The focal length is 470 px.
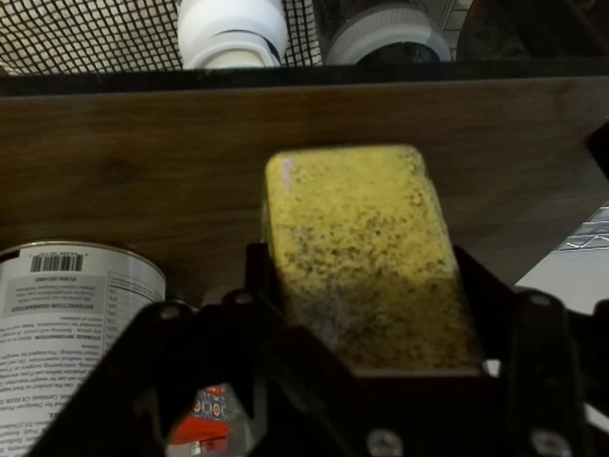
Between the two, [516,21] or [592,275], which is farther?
[592,275]

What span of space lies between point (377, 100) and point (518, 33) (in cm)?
14.4

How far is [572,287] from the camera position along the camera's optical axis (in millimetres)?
626

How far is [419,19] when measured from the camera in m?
0.323

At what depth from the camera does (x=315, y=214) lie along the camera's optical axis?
15.3cm

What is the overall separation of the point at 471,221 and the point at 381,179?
5.42 inches

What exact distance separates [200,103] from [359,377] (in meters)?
0.110

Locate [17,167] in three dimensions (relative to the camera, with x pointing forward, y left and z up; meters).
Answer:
(0.181, 0.116, 0.025)

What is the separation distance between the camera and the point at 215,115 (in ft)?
0.577

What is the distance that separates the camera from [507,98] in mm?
195

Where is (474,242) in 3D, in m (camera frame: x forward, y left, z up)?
(0.301, -0.106, -0.009)

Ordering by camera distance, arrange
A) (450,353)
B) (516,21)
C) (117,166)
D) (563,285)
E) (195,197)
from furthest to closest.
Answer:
(563,285) > (516,21) > (195,197) > (117,166) > (450,353)

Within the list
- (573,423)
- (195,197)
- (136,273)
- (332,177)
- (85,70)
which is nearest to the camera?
(573,423)

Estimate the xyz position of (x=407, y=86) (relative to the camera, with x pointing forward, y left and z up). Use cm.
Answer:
(18.0, -3.9, 5.4)

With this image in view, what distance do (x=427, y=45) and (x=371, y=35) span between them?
39 mm

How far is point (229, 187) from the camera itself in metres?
0.214

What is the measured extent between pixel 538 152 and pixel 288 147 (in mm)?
122

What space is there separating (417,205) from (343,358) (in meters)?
0.057

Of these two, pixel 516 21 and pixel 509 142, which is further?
pixel 516 21

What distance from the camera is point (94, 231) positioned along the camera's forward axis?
0.741 feet

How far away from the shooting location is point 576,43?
9.74 inches

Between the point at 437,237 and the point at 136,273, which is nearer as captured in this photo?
the point at 437,237

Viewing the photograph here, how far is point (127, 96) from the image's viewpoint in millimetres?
161
